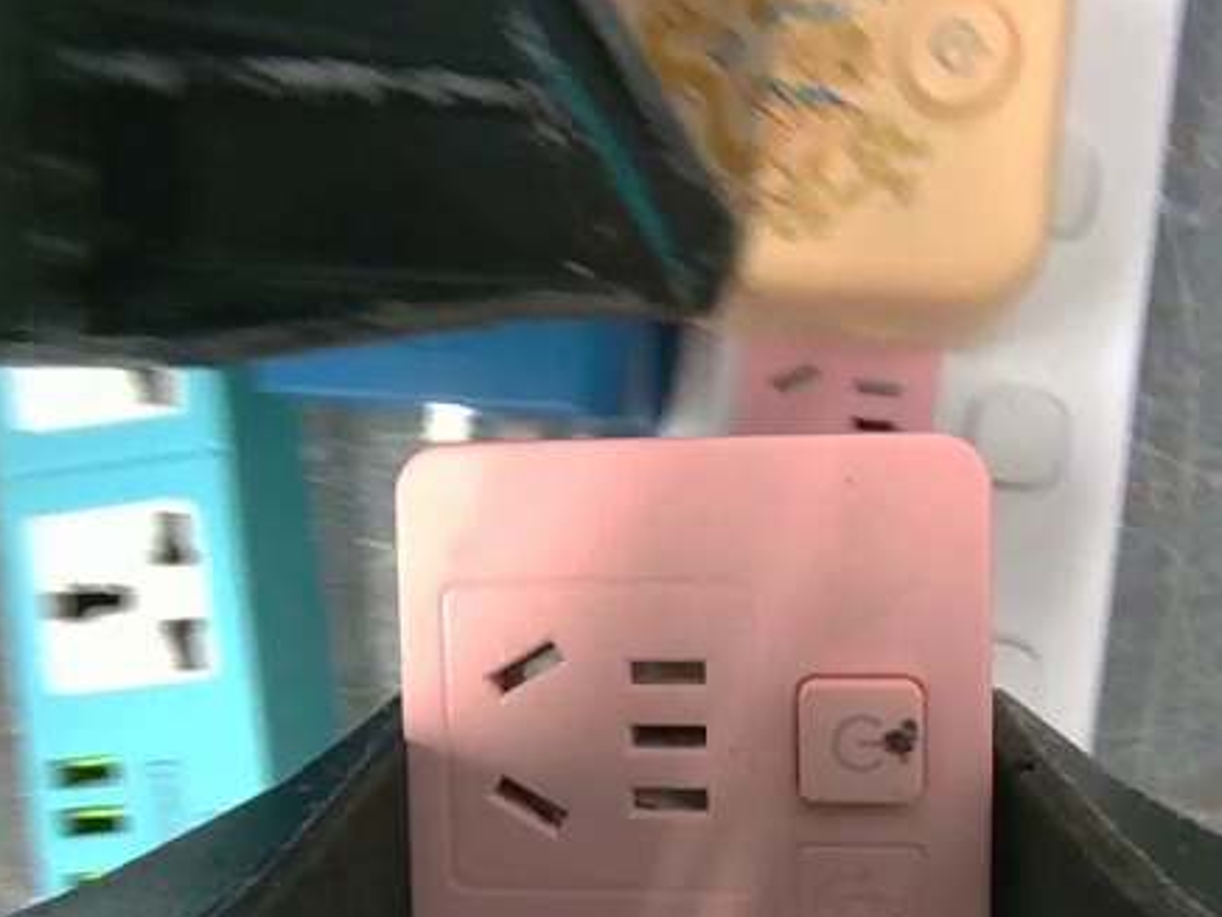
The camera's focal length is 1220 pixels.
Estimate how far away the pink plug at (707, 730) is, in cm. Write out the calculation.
True span ≈ 5.7 cm
Edges: (407, 730), (987, 730)
Span in pixels = 987 - 407 = 580 px
Distance = focal length * true span / span in pixels = 1220 * 5.7 / 580 = 12.0 cm
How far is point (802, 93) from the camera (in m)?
0.145
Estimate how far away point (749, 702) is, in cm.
11.8
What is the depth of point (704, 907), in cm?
11.9
